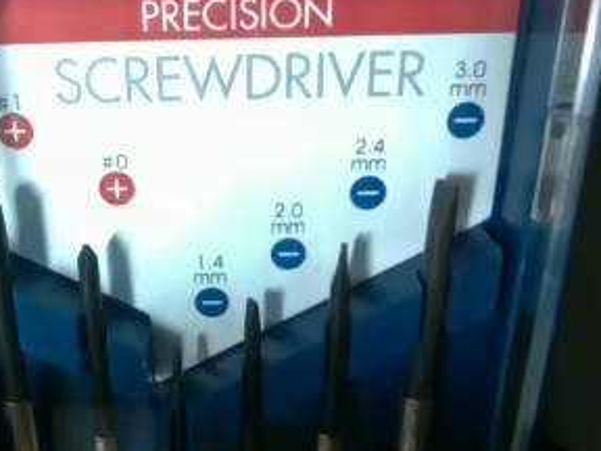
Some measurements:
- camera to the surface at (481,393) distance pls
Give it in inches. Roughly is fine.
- Roughly 3 in.
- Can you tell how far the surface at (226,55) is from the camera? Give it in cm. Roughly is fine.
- About 7 cm.
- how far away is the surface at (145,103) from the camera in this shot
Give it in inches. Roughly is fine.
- The surface at (145,103) sits about 3 in away.
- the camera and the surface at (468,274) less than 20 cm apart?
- Yes
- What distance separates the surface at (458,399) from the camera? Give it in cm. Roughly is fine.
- It's 8 cm away.
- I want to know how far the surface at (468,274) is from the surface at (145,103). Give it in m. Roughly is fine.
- Somewhere around 0.04 m.
